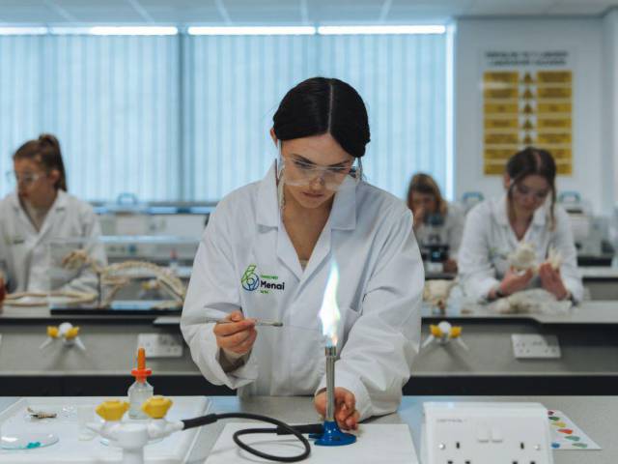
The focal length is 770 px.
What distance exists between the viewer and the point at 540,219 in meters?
3.43

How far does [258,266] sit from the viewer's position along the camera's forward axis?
5.93ft

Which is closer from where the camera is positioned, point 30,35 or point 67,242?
point 67,242

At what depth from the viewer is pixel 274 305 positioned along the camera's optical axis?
1.81 metres

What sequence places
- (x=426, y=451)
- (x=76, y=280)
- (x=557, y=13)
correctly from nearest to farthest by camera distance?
(x=426, y=451) < (x=76, y=280) < (x=557, y=13)

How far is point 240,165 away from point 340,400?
235 inches

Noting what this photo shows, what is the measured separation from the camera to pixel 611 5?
6.76 m

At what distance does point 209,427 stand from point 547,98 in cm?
633

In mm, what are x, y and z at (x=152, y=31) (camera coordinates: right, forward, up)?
(-1492, 7328, 1905)

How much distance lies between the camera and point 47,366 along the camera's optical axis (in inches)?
108

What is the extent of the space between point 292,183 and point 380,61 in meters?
5.78

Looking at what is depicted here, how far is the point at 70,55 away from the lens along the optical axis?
24.2 feet

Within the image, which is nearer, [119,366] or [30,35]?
[119,366]

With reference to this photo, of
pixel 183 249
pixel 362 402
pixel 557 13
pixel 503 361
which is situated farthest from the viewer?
pixel 557 13

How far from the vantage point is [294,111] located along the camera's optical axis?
1682 mm

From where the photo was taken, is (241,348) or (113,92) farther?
(113,92)

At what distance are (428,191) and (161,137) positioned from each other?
3248mm

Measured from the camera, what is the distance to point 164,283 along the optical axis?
3.06 m

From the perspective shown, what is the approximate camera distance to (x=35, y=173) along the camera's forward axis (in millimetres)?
3801

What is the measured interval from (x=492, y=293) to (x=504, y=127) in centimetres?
424

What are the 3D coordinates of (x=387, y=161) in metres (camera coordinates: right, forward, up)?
(0.74, 7.22, 0.66)

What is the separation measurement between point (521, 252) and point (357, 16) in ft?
14.9

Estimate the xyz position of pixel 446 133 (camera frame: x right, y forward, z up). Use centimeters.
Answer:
(131, 731, 93)
